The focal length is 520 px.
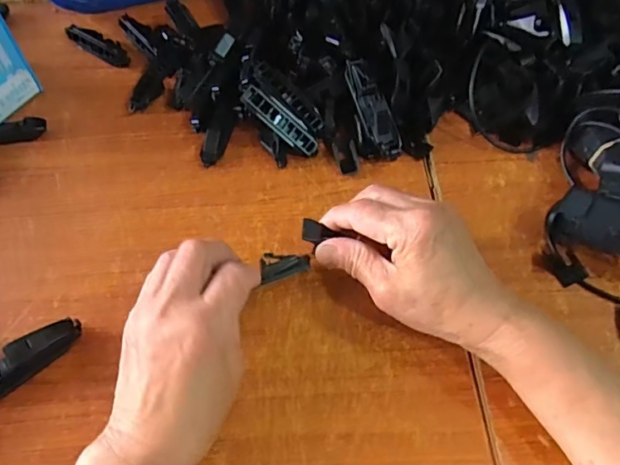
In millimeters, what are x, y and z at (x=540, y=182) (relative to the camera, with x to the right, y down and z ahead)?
(191, -42, 439)

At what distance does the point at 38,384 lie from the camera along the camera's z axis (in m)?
0.339

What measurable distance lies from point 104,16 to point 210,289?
398 mm

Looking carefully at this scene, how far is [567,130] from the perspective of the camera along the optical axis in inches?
17.38

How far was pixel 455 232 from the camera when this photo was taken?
0.327m

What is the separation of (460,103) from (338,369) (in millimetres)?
262

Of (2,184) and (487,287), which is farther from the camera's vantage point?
(2,184)

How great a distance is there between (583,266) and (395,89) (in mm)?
204

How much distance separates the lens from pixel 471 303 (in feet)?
1.034

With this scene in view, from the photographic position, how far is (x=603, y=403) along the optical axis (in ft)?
0.977

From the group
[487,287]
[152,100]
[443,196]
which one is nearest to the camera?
[487,287]

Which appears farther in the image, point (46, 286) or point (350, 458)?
point (46, 286)

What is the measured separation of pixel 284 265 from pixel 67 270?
0.165 metres

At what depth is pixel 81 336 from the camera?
0.358 metres

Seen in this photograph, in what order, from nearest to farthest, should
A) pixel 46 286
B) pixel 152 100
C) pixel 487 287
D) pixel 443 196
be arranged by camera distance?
1. pixel 487 287
2. pixel 46 286
3. pixel 443 196
4. pixel 152 100

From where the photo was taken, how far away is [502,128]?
18.14 inches

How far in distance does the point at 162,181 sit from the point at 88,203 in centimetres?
6.2

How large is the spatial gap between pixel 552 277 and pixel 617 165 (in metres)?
0.093

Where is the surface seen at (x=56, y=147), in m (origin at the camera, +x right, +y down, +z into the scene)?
(-0.223, -0.075, 0.450)

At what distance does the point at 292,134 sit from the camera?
435mm

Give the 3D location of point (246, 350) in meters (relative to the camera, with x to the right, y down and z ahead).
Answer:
(-0.043, 0.081, 0.356)

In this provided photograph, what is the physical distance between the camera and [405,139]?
444 millimetres

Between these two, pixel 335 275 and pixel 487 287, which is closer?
pixel 487 287
